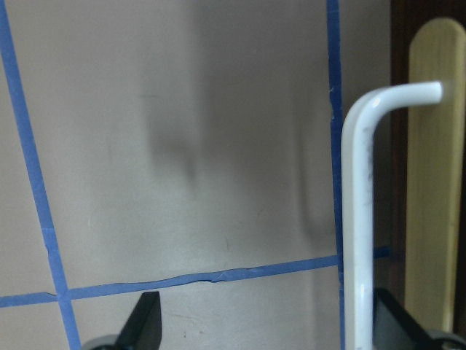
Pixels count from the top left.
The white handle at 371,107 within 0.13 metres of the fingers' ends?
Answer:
Yes.
